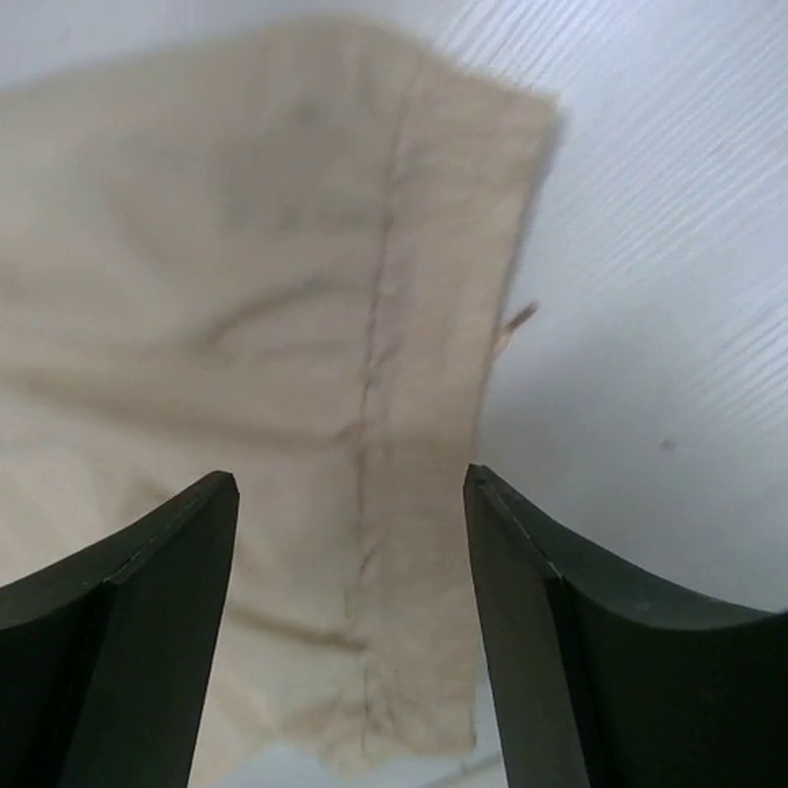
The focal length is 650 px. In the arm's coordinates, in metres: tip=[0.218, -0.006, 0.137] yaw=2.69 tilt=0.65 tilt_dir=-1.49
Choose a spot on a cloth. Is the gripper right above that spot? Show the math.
Cloth: at (142, 274)
Going straight down, the gripper lands at: (468, 357)
Error right in the image ≈ -0.148 m
Error up in the image ≈ 0.027 m
Image right, in the arm's axes = (cos(yaw), sin(yaw)) = (cos(2.69), sin(2.69)) = (-0.900, 0.436)
Image up, in the arm's axes = (-sin(yaw), cos(yaw)) = (-0.436, -0.900)
Move = error right * image right + error up * image up = -0.148 * (-0.900, 0.436) + 0.027 * (-0.436, -0.900) = (0.121, -0.089) m
Target = tip + move = (0.218, -0.006) + (0.121, -0.089) = (0.339, -0.095) m
Length of the move = sqrt(0.121^2 + (-0.089)^2) = 0.150 m
Lined up (within 0.02 m)? 0.150 >= 0.02, so no
